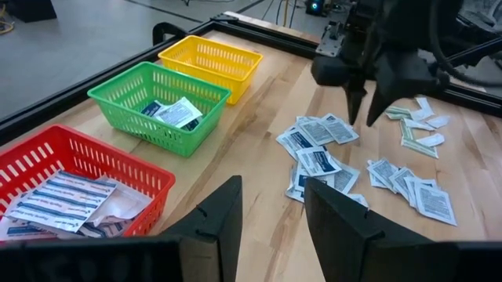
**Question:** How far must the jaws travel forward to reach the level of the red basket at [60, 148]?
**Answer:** 15.4 centimeters

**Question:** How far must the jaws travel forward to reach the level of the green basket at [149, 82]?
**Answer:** 31.0 centimeters

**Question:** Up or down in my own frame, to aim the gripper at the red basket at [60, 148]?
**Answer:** down

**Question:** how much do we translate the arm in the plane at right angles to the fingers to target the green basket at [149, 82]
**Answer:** 17.4 centimeters left / 0.9 centimeters up

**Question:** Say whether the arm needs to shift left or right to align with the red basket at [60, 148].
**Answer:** left

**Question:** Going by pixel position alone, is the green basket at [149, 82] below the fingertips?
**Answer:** no

